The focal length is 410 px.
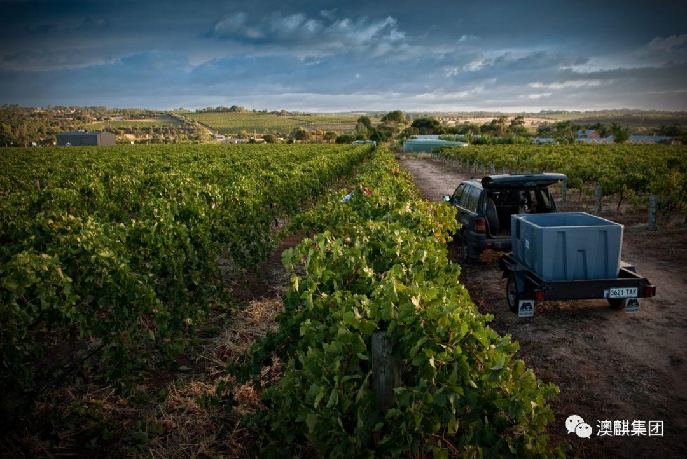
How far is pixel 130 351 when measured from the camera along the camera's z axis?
451 centimetres

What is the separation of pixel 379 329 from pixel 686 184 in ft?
47.1

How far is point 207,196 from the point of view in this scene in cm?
808

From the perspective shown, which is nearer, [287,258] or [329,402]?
[329,402]

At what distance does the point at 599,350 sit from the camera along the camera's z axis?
529 centimetres

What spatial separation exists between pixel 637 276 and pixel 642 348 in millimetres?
1079

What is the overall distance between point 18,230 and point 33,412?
9.16 ft

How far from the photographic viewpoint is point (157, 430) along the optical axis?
3.96m

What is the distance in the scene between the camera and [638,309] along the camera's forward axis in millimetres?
6234

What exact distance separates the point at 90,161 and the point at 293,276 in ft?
100

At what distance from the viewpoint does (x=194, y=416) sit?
422 centimetres

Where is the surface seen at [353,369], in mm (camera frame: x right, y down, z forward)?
(58, 829, 2441)

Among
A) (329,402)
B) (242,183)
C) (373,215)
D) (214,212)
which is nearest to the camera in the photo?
(329,402)

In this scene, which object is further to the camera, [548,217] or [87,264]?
[548,217]

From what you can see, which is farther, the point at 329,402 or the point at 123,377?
the point at 123,377

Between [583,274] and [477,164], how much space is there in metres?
32.1

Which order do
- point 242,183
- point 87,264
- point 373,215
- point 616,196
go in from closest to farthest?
point 87,264
point 373,215
point 242,183
point 616,196

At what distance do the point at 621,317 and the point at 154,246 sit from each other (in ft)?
22.3

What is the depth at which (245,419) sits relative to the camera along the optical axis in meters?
3.22

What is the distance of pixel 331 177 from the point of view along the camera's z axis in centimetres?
1928

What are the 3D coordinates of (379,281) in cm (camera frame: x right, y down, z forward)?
(32, 46, 369)

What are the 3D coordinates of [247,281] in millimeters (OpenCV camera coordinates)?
(-1687, 925, 7277)

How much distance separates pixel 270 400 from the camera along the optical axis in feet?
13.6
